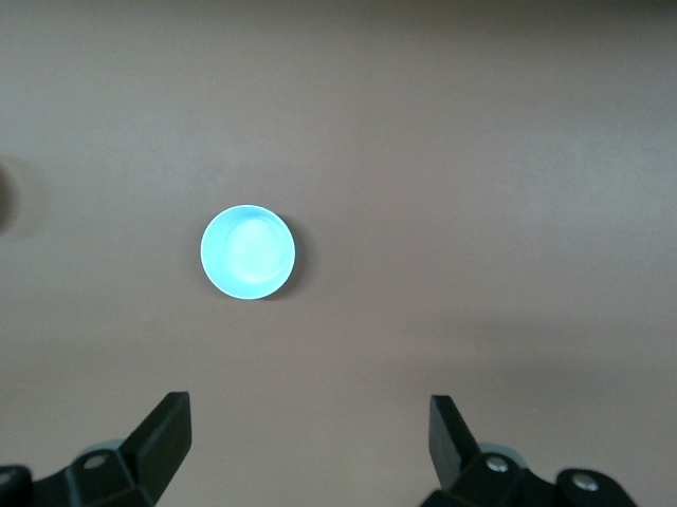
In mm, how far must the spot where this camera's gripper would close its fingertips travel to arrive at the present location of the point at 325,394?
437

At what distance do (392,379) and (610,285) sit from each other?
32.8 centimetres

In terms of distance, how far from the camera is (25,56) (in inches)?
21.40

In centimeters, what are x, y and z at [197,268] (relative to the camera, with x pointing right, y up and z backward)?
(-19.9, -1.9, -56.6)

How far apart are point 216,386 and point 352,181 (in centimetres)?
34.6

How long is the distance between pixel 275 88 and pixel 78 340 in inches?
17.68

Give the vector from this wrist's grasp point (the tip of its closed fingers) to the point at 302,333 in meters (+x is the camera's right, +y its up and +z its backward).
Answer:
(-0.044, -0.049, -0.407)

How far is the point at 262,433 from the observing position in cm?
58.5

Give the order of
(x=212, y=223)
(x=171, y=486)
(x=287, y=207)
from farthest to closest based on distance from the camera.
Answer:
(x=171, y=486) > (x=287, y=207) > (x=212, y=223)

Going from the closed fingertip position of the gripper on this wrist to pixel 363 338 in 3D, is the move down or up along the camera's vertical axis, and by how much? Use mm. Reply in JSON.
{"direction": "down", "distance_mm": 57}

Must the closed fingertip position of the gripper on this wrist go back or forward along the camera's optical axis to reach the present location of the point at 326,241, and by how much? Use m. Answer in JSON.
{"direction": "forward", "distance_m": 0.396}

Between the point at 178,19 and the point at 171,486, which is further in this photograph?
the point at 171,486

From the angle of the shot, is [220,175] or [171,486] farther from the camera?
[171,486]

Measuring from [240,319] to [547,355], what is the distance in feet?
1.416

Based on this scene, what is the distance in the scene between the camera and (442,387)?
1.886ft

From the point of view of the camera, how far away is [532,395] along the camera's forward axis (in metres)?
0.574

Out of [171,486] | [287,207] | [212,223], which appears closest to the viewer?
[212,223]

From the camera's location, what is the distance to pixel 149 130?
0.550 meters

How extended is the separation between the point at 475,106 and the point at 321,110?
205mm

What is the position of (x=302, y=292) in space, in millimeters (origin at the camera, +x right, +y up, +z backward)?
(-54, -51, -566)

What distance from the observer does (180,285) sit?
0.568 meters

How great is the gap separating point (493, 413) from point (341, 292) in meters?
0.278

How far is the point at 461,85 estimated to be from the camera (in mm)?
539

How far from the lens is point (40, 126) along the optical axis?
55.1cm

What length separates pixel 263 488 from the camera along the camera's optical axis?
592mm

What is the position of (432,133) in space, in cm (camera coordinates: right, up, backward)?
(12.1, 16.2, -54.5)
